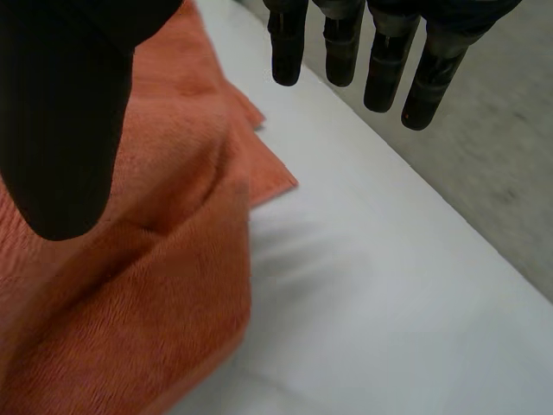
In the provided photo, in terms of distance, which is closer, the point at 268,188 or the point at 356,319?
the point at 356,319

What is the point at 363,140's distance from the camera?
59.2cm

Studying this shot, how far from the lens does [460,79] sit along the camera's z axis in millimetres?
561

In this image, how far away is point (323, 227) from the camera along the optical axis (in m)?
0.336

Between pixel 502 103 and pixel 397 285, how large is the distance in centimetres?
38.8

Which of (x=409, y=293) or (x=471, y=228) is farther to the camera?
(x=471, y=228)

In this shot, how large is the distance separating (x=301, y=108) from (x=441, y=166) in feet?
0.887

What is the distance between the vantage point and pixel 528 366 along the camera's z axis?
0.349 metres

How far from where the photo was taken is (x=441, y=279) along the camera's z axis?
0.384 meters

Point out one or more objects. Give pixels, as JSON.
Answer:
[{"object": "towel", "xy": [130, 286]}]

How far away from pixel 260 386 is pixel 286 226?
14.3cm

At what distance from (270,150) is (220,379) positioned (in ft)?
0.830

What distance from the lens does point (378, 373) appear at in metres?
0.242

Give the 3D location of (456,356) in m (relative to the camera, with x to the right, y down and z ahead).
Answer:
(0.162, 0.135, 0.299)

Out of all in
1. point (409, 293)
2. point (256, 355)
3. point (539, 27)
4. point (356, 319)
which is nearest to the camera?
point (256, 355)

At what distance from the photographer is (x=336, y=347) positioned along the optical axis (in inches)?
9.49

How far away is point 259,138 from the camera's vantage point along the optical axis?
1.288 feet

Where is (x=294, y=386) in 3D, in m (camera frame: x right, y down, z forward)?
(0.012, 0.110, 0.205)
